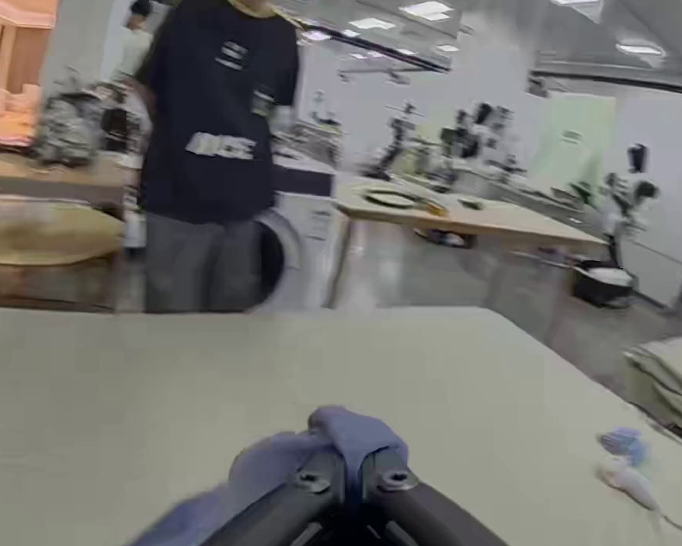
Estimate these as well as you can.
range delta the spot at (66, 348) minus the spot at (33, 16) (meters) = -3.37
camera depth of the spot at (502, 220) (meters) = 2.07
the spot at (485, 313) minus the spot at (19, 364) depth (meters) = 0.68
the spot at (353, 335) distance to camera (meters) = 0.96
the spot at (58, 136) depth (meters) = 1.20
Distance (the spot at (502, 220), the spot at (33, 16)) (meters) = 5.84
